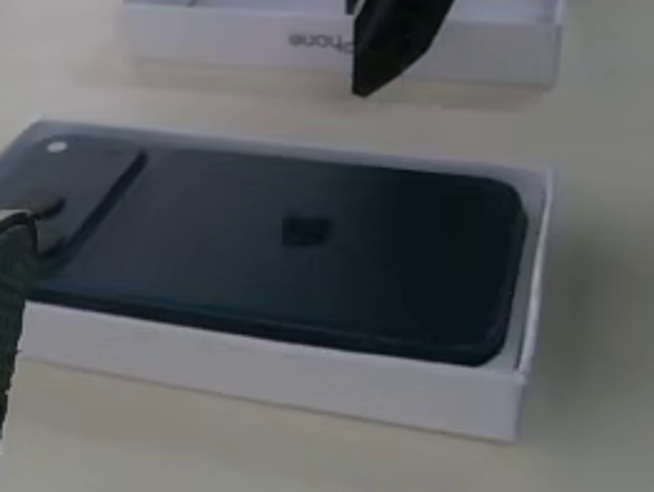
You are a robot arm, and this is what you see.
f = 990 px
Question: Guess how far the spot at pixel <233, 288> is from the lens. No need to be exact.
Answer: About 24 centimetres from the camera.

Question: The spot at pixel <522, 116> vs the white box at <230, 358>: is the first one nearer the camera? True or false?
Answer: false

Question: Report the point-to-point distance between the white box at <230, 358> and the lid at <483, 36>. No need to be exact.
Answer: It's about 18 centimetres.

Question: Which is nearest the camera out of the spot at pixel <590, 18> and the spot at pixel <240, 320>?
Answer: The closer one is the spot at pixel <240, 320>.

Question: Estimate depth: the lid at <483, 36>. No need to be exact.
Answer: It's about 36 centimetres away.

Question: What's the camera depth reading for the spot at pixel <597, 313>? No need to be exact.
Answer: 26 centimetres from the camera.

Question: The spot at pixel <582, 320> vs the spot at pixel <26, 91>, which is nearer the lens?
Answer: The spot at pixel <582, 320>.

